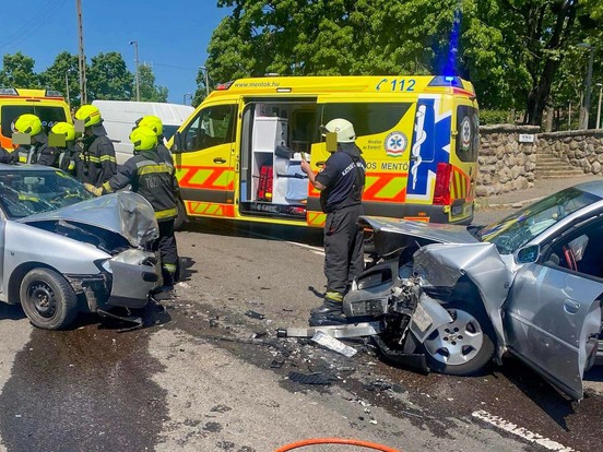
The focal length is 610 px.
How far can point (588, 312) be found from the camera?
3555 mm

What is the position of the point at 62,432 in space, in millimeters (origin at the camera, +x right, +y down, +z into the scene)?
(-1390, 1206, 3517)

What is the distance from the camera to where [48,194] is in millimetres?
6019

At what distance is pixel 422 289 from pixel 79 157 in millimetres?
5944

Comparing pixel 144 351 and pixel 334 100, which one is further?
pixel 334 100

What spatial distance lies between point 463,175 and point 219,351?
5.01 m

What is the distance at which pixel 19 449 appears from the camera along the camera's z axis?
3319 millimetres

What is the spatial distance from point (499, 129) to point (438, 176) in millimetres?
7331

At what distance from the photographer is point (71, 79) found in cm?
5788

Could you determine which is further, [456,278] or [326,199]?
[326,199]

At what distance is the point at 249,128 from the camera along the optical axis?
9502 mm

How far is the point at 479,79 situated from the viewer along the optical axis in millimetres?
18668

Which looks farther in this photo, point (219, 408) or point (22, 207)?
point (22, 207)

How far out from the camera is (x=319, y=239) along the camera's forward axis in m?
10.2

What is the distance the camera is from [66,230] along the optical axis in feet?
17.3

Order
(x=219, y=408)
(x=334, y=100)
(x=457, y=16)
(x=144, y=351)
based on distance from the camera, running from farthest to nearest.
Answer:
1. (x=457, y=16)
2. (x=334, y=100)
3. (x=144, y=351)
4. (x=219, y=408)

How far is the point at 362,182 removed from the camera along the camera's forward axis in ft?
19.4

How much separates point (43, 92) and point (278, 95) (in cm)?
890

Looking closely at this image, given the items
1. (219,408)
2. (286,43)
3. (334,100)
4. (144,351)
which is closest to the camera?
(219,408)

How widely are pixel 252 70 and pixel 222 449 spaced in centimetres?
1965

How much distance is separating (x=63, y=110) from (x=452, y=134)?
35.6ft

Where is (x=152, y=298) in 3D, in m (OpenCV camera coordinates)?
(-1.51, 0.73, 6.13)

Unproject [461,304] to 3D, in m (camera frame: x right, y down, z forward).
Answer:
(1.14, 0.56, 4.41)
